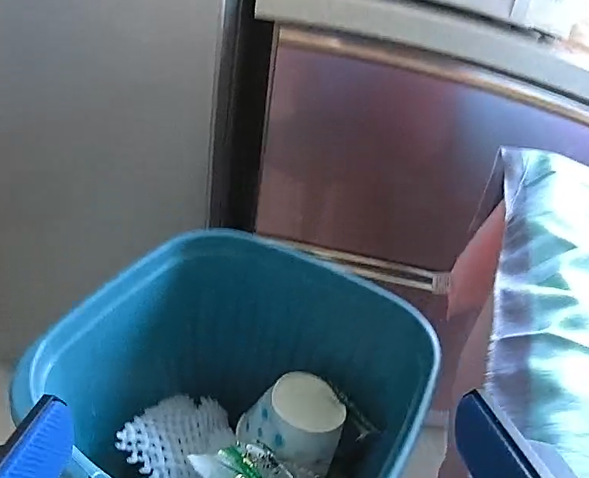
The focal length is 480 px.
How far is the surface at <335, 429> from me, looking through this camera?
28.4 cm.
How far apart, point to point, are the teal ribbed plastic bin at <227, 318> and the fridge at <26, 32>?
48.4 cm.
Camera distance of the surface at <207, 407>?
35.4 cm.
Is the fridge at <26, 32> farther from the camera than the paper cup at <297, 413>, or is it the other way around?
The fridge.
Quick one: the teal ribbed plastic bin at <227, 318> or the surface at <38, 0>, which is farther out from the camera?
The surface at <38, 0>.
